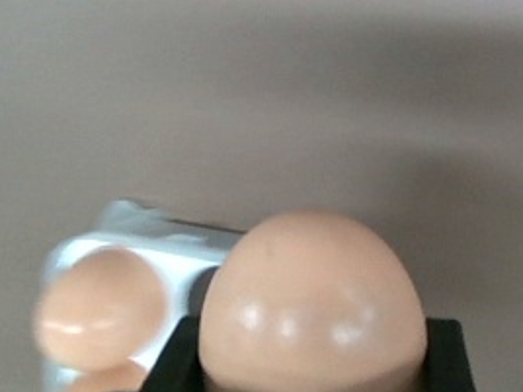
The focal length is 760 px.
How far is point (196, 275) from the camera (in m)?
0.27
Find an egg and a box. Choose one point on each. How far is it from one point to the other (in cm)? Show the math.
Egg: pixel (313, 344), depth: about 13.2 cm
Box: pixel (178, 268), depth: about 27.5 cm
Difference across the image: about 6.4 cm
Depth difference = 27.5 - 13.2 = 14.3 cm
Total distance = sqrt(difference across the image^2 + depth difference^2) = sqrt(6.4^2 + 14.3^2) = 15.7 cm
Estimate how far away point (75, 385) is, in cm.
26.8
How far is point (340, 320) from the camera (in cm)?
13.4
